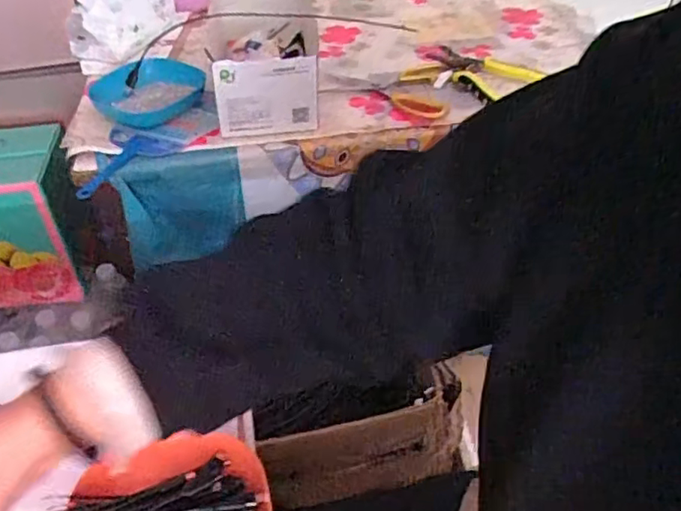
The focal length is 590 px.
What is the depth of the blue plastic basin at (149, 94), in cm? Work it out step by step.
Edge pixels: (104, 117), (201, 69)
Physical span ~ 14.5 cm
Span in pixels = sqrt((201 - 104)**2 + (117 - 69)**2) = 108 px
Distance = focal length * physical span / span in pixels = 590 * 14.5 / 108 = 79.2 cm
